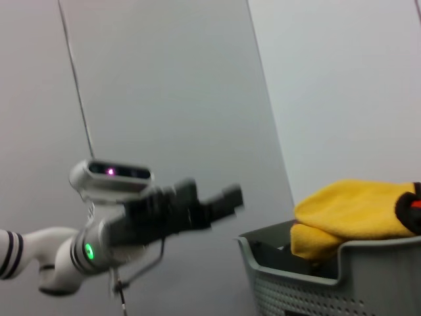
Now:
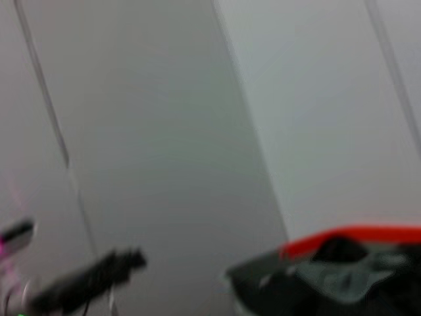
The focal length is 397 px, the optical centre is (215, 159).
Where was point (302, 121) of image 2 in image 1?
[320, 91]
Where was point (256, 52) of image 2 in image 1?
[276, 26]
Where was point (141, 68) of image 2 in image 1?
[161, 35]
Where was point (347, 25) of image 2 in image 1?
out of view
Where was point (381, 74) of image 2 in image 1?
[404, 34]
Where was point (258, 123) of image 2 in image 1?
[273, 98]
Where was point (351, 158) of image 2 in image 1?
[369, 124]
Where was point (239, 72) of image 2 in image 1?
[257, 48]
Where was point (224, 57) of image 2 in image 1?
[243, 33]
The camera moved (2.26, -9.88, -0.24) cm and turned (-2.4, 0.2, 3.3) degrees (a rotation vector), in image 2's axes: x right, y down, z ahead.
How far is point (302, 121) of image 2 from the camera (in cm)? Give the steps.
Match in image 1: (320, 91)
Lens distortion: small
Without the rotation = (320, 91) rotated by (2.4, -0.2, -3.3) degrees = (315, 68)
Shift in y = 68 - 121 = -53 px
Pixels from centre = 68 - 159 = -91 px
Depth = (focal length * move down - pixels from centre * move ahead) / shift = (397 * (-9.88) - (-91) * (-0.24)) / (-53) = (-3922.36 - 21.84) / (-53) = -3944.2 / (-53) = 74.4 cm
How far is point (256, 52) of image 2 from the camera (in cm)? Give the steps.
Match in image 1: (276, 26)
Lens distortion: small
Without the rotation = (276, 26) rotated by (2.4, -0.2, -3.3) degrees = (267, 4)
Shift in y = 4 - 52 = -48 px
Pixels from centre = 4 - 159 = -155 px
Depth = (focal length * move down - pixels from centre * move ahead) / shift = (397 * (-9.88) - (-155) * (-0.24)) / (-48) = (-3922.36 - 37.2) / (-48) = -3959.56 / (-48) = 82.5 cm
